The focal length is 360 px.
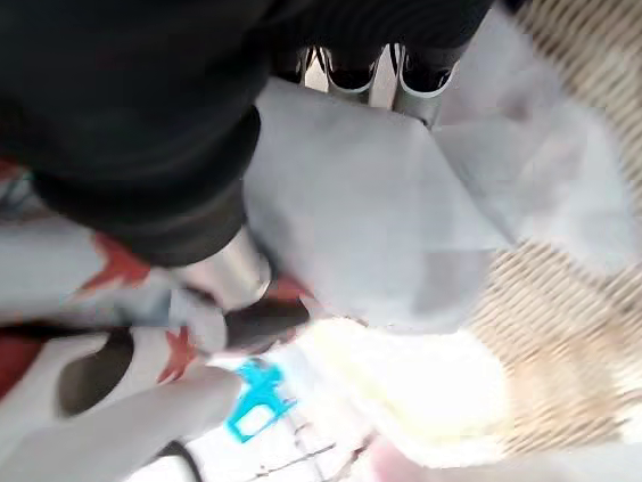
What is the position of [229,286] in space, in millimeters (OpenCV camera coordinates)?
(-24, 12, 94)

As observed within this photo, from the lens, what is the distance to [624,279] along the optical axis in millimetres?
230

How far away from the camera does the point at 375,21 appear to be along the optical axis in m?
0.066

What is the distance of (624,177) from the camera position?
18.2 centimetres

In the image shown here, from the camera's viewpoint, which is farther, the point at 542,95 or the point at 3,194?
the point at 542,95

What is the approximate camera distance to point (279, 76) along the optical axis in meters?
0.111

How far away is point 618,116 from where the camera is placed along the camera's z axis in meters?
0.196

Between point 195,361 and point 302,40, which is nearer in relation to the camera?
point 302,40

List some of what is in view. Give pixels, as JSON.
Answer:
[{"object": "red-patterned fabric", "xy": [18, 302]}]

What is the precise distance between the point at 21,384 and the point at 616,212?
231 millimetres

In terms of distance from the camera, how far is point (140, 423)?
10.2 centimetres

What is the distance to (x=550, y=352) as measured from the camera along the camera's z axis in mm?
268

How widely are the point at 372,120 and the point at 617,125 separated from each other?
0.560ft

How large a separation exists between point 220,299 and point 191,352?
28 mm

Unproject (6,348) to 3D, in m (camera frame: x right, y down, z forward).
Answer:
(-0.070, 0.024, 0.075)

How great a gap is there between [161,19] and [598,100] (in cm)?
22.8

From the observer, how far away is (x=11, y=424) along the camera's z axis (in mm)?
75

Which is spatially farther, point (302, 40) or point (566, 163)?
point (566, 163)
